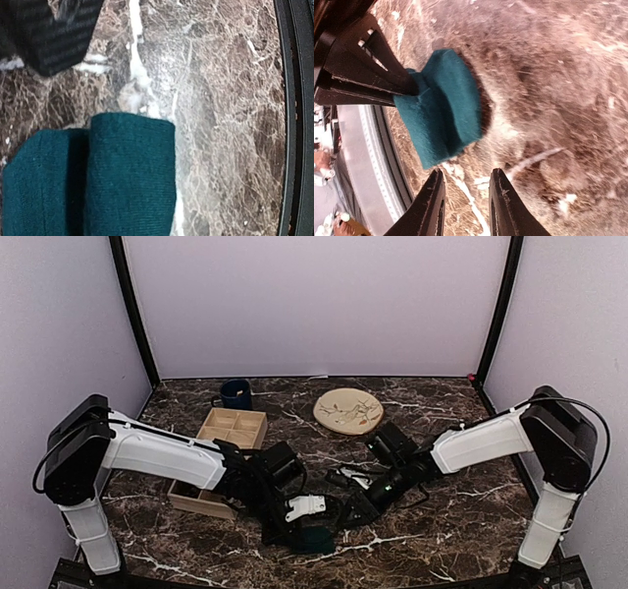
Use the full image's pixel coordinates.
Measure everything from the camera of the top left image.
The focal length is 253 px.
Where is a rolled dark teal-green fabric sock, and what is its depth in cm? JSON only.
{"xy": [123, 187], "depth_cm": 7.7}
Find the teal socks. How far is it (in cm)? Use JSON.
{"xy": [95, 209], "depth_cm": 7.8}
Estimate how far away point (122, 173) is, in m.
0.077
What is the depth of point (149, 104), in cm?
11.4
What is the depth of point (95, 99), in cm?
10.8
